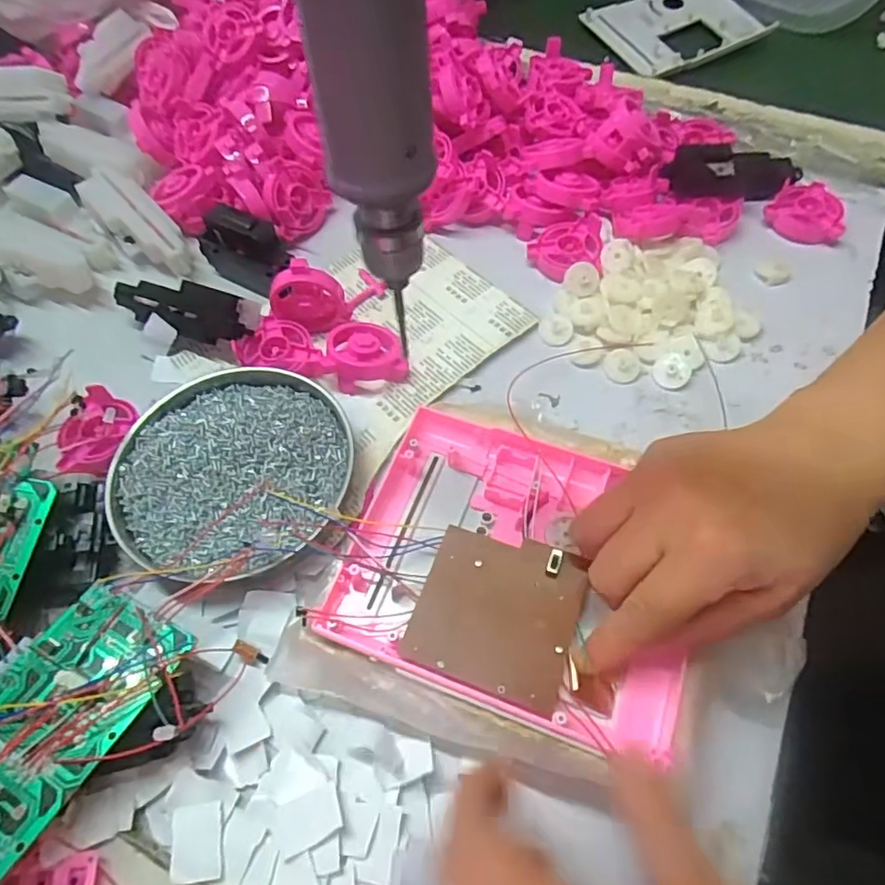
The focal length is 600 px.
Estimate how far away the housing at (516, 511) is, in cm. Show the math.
Endpoints: (352, 530), (684, 661)
Physical span ≈ 18.4 cm
Span in the image = √((684 − 352)² + (661 − 530)²) = 357 px
Distance from the camera = focal length × physical span / span in the image = 600 × 18.4 / 357 = 30.9 cm
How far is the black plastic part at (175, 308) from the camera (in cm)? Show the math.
Endpoints: (113, 290), (250, 331)
Physical span ≈ 9.6 cm
Span in the image = √((250 − 113)² + (331 − 290)²) = 143 px
Distance from the camera = focal length × physical span / span in the image = 600 × 9.6 / 143 = 40.3 cm
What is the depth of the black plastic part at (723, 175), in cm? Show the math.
Endpoints: (660, 169), (802, 175)
Physical span ≈ 10.8 cm
Span in the image = √((802 − 660)² + (175 − 169)²) = 142 px
Distance from the camera = focal length × physical span / span in the image = 600 × 10.8 / 142 = 45.6 cm
